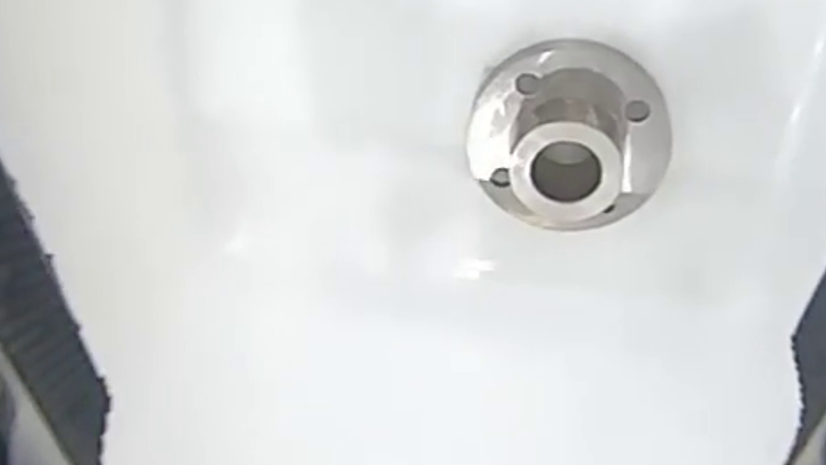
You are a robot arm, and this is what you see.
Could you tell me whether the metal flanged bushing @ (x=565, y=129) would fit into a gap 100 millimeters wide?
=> Yes
